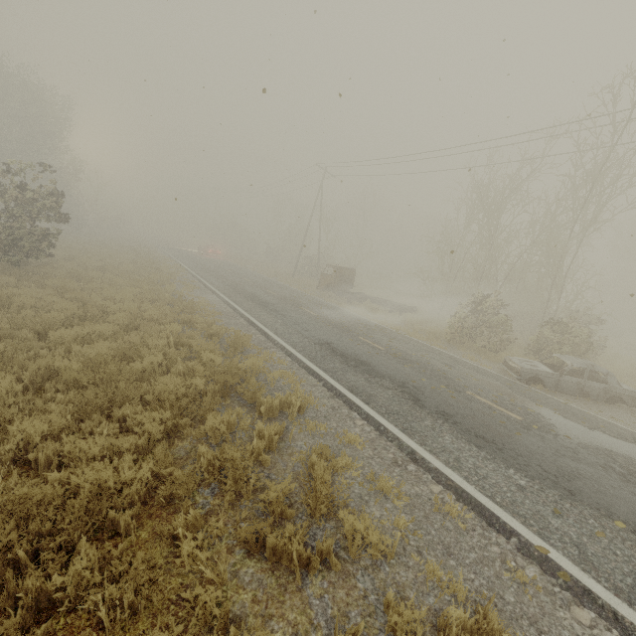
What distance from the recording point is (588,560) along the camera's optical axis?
4.09 meters

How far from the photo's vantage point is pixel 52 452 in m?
4.34

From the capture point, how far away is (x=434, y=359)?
470 inches

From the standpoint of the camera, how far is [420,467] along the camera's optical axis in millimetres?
5613

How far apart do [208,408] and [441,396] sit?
5.90 meters

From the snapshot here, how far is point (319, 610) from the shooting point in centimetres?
314

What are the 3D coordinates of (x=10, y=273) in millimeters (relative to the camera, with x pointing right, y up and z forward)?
(-12453, 1790, 12875)

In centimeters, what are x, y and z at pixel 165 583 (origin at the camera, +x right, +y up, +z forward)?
(-158, -275, 329)

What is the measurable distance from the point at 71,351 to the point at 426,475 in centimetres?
822

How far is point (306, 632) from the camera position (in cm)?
296

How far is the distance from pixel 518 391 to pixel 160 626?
419 inches

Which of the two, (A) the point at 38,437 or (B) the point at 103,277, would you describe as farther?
(B) the point at 103,277

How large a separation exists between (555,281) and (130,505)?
19038mm

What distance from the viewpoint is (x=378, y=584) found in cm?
349

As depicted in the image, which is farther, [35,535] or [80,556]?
[35,535]

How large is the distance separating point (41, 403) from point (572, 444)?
1042cm

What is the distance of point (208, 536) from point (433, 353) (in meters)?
11.0

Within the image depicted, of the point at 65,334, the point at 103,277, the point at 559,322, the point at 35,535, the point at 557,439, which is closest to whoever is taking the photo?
the point at 35,535

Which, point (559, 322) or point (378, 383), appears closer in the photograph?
point (378, 383)

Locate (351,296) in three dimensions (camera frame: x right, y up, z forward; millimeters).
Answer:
(2472, 1586, 23609)

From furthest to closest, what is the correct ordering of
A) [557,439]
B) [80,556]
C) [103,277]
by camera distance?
[103,277]
[557,439]
[80,556]

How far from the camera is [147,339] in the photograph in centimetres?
861

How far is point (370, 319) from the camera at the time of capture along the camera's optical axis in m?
18.6
